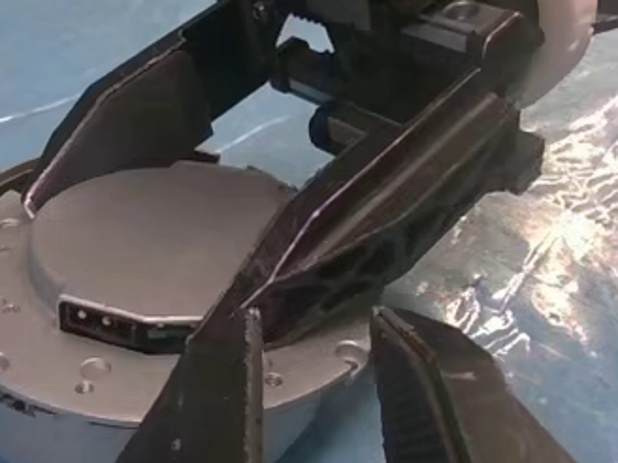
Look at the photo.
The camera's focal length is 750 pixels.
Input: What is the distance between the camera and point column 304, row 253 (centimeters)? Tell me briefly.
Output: The estimated depth of point column 304, row 253 from the camera is 12.3 cm.
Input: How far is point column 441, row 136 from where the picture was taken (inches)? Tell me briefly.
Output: The distance between the lens and point column 441, row 136 is 5.5 in.
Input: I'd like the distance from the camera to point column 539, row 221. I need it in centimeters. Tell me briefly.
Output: Seen from the camera, point column 539, row 221 lies at a depth of 25.9 cm.
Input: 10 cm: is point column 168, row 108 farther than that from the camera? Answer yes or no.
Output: Yes.
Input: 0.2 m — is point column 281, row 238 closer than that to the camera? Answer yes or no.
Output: Yes.
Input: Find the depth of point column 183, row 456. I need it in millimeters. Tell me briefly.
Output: The z-distance from the camera to point column 183, row 456 is 67 mm.
